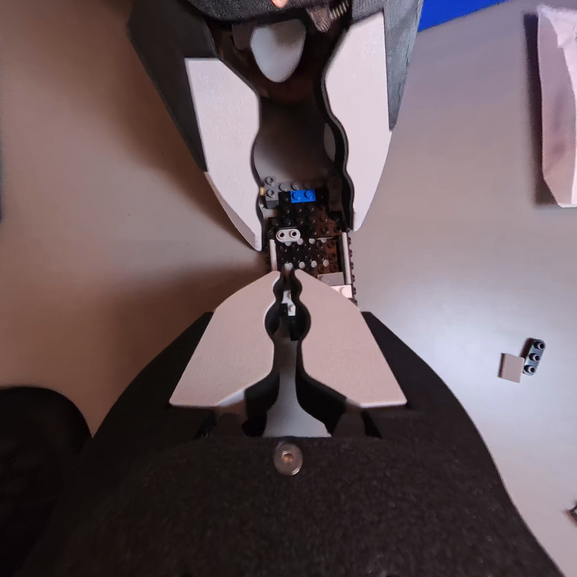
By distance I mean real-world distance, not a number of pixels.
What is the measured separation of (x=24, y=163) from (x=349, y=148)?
0.725 feet

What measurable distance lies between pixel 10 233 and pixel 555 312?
0.368m

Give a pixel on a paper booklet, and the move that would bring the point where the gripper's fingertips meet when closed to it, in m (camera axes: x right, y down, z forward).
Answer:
(559, 125), offset (0.174, -0.096, 0.011)

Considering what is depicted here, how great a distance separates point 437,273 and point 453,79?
13.7 centimetres

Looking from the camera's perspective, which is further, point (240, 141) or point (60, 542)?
point (240, 141)

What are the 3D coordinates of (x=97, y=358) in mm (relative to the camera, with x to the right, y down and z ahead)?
(-126, 47, 160)

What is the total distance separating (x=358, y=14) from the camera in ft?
0.297

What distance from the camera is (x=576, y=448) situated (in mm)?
152

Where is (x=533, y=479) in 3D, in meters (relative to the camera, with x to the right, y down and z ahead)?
(0.153, 0.119, 0.151)

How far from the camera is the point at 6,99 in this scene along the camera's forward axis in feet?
0.566

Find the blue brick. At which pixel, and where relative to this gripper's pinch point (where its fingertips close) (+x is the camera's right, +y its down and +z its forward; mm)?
[303,196], offset (10, -51, 13)

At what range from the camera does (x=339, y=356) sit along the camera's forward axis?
0.252 feet

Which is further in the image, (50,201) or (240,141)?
(50,201)

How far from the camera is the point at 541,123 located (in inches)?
6.50

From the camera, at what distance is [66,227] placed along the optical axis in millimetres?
166

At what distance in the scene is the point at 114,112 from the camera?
171 mm

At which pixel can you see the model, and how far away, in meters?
[309, 253], 0.159 meters

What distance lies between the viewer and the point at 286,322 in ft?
0.525

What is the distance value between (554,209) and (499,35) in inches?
5.05

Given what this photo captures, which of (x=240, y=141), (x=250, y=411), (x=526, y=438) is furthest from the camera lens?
(x=526, y=438)

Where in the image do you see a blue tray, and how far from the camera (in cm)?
[444,8], 15.9 cm
